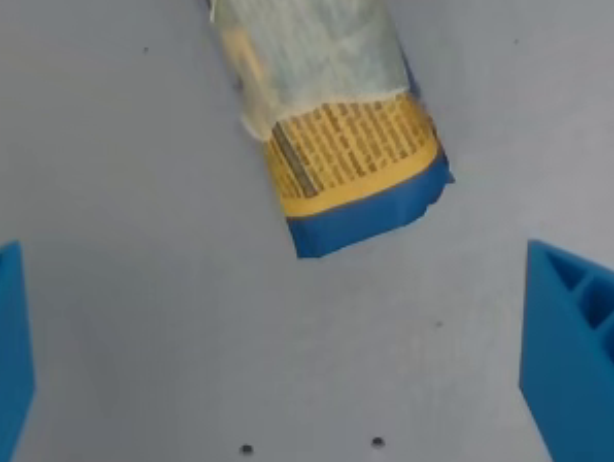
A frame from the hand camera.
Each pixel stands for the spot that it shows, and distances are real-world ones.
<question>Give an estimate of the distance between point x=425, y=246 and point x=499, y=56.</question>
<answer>around 5.2 cm</answer>
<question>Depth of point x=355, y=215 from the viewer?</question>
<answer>around 29.4 cm</answer>
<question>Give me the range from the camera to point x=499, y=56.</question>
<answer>around 30.0 cm</answer>
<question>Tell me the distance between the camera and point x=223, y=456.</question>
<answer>around 34.3 cm</answer>
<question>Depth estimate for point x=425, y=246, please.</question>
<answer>around 31.9 cm</answer>
